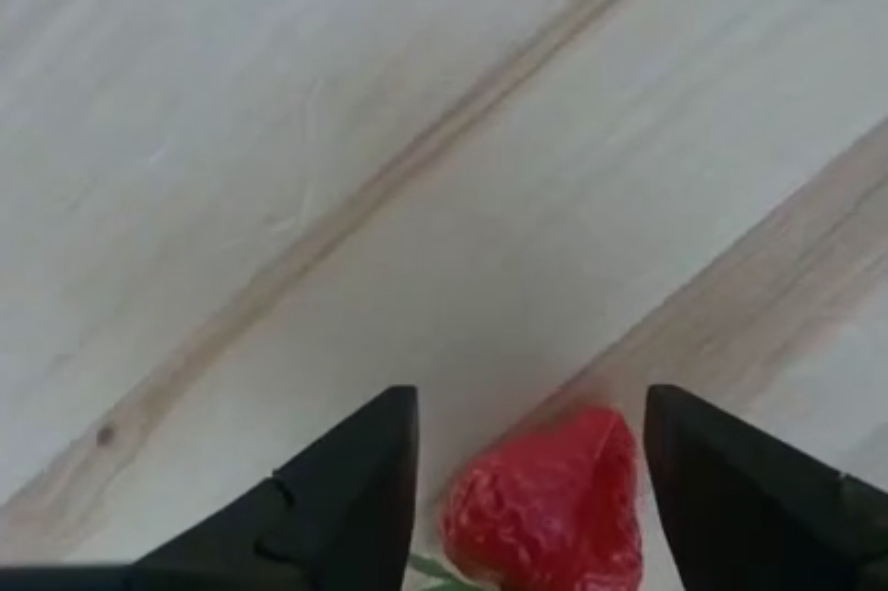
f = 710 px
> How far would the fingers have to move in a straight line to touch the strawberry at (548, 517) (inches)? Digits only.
0.6
